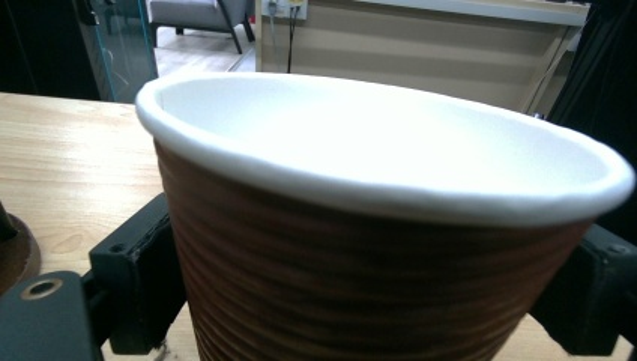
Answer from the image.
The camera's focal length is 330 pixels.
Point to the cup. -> (376, 226)
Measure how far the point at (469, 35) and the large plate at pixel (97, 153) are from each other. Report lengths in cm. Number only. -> Not found
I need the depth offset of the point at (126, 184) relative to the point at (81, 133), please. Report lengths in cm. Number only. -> -5
